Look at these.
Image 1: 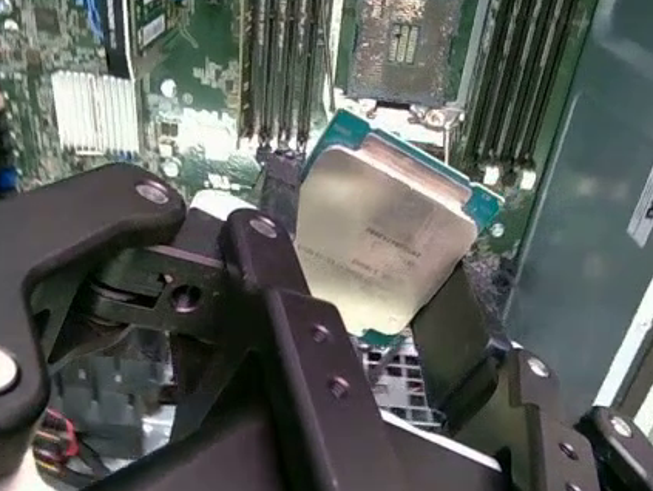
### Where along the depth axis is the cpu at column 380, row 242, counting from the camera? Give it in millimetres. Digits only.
143

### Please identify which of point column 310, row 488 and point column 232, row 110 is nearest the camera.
point column 310, row 488

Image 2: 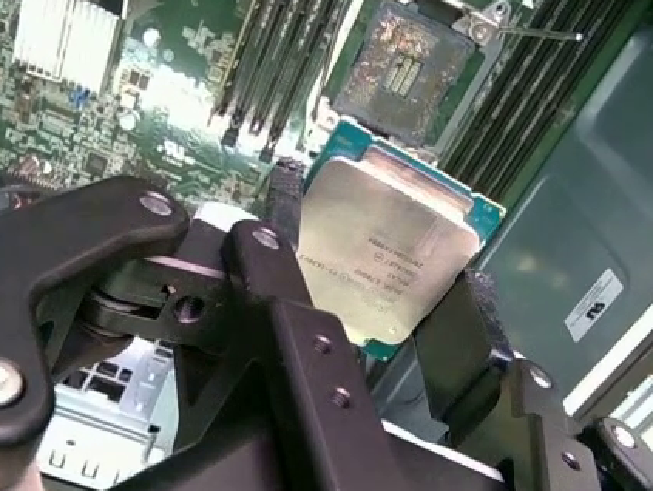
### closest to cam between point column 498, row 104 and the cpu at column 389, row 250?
cpu at column 389, row 250

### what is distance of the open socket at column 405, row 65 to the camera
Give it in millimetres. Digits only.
311

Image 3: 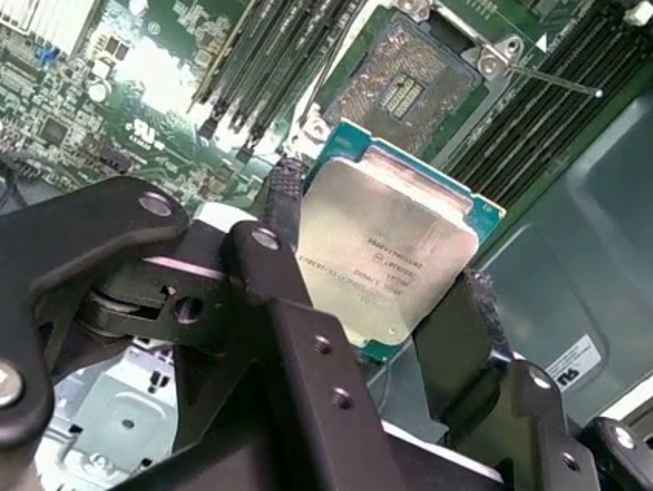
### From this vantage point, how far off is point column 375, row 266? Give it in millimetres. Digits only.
146

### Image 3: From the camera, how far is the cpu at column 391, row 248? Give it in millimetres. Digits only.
144

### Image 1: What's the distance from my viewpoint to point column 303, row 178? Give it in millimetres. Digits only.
138

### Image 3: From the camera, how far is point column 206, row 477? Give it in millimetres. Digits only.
65

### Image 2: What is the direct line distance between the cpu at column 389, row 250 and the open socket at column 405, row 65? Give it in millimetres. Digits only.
191

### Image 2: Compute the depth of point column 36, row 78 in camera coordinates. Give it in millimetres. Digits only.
319

